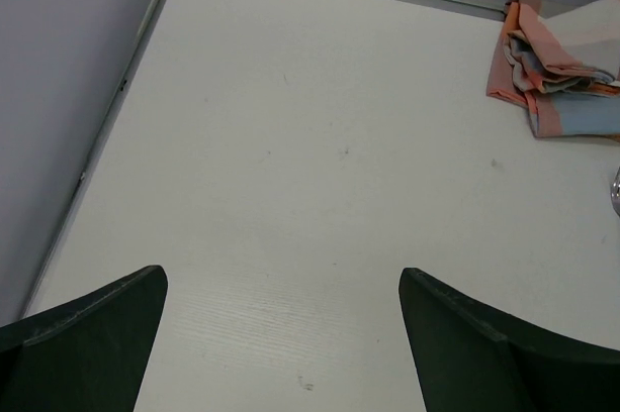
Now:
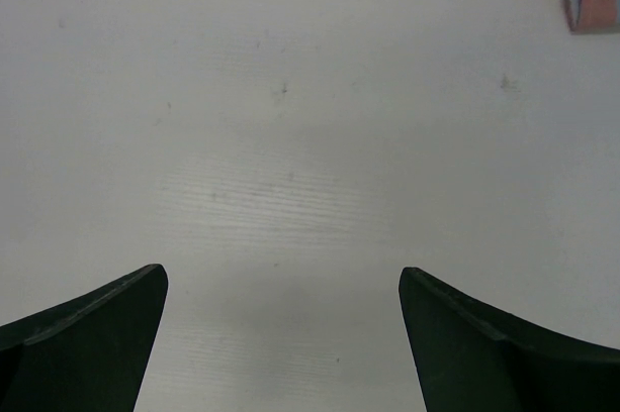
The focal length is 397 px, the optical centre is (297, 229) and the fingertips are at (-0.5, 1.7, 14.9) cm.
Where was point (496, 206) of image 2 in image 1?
[494, 240]
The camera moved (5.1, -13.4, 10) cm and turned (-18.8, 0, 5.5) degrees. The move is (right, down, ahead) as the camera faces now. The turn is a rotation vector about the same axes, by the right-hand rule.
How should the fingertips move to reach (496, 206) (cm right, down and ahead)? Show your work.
In image 1: (494, 240)
Lens distortion: small
Without the rotation = (494, 240) rotated by (18.8, 0, -5.5) degrees = (498, 86)
Parallax in y = 86 - 206 = -120 px
Pixels from centre = 86 - 229 = -143 px
Depth = (focal length × move down - pixels from centre × move ahead) / parallax = (397 × (-13.4) - (-143) × 10) / (-120) = (-5319.8 - (-1430)) / (-120) = -3889.8 / (-120) = 32.4 cm
Right of the camera ≈ 16.4 cm
Down from the camera ≈ -1.9 cm
From the fingertips = (right, down, depth) - fingertips = (16.4, -1.9, 32.4) - (-0.5, 1.7, 14.9) = (16.9, -3.6, 17.5) cm
If I closed now, would that point be between the fingertips? no
